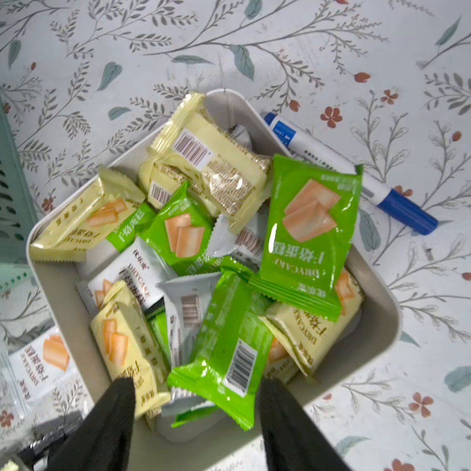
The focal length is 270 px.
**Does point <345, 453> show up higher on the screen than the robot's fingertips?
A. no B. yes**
A.

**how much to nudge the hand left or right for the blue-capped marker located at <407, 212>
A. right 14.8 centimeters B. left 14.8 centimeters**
A.

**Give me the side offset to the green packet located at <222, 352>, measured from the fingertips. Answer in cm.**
right 1.2 centimeters

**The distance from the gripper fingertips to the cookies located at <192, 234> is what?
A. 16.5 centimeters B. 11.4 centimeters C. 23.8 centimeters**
B.

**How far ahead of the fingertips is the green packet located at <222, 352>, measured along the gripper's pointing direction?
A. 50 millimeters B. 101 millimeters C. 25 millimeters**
A.

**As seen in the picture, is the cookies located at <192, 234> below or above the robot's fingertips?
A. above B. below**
A.

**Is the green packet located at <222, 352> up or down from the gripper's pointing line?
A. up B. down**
B.

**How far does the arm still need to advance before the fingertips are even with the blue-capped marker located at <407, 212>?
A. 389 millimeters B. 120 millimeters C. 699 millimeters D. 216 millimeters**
B.

